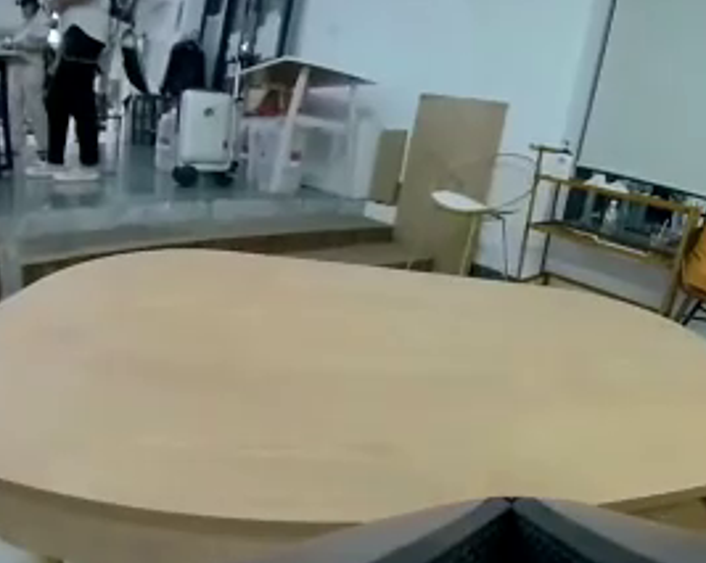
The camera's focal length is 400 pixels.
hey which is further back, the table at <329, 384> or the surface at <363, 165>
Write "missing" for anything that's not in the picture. The surface at <363, 165>.
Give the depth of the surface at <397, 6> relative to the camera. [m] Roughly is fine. 2.5 m.
